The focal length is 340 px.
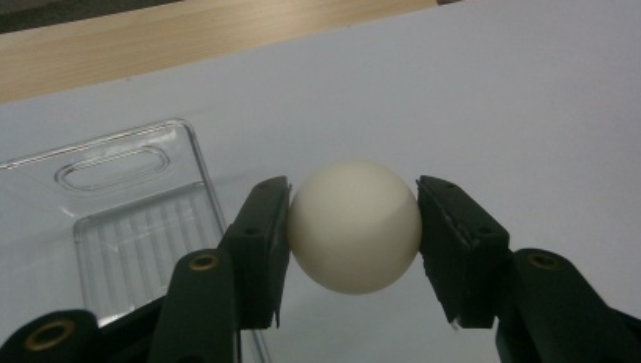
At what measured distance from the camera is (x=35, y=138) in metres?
0.25

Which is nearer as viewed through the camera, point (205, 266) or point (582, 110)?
point (205, 266)

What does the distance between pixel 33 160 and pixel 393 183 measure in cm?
17.7

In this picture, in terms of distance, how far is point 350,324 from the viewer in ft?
0.71

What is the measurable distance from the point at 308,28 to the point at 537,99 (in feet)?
0.74

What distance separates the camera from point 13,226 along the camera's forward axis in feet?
0.72

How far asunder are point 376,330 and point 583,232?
182 millimetres

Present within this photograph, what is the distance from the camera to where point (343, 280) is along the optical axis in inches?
3.39

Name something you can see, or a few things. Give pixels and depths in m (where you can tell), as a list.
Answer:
- white ball [354, 226]: 0.085 m
- clear box [107, 230]

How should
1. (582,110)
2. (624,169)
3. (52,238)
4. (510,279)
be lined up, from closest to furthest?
(510,279)
(52,238)
(624,169)
(582,110)

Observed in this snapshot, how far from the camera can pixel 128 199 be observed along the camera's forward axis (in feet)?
0.77

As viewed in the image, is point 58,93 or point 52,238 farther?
point 58,93

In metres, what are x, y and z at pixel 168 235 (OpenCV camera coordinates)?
(-0.103, 0.036, 0.228)

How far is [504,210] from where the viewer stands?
0.26 metres

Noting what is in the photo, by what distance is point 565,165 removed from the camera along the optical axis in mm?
283

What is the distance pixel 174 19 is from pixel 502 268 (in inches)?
14.30

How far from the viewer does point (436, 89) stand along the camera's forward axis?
11.86 inches

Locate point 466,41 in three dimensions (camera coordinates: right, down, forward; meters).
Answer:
(0.142, -0.136, 0.328)
